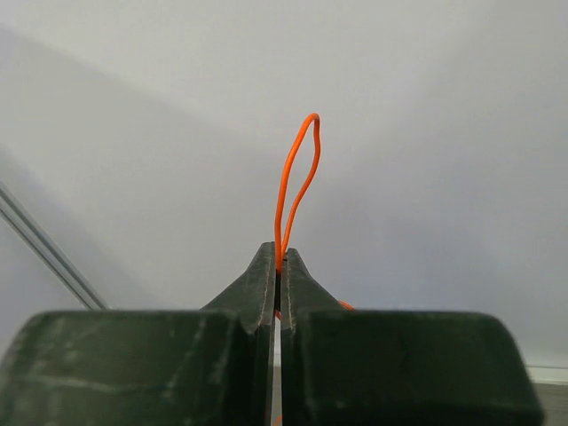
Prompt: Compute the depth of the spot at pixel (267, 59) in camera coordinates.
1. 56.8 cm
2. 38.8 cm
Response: 2

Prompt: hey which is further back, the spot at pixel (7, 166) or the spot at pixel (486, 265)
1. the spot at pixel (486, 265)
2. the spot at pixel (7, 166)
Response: 2

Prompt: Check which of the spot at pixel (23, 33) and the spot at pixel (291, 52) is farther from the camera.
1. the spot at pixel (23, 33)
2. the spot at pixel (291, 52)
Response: 1

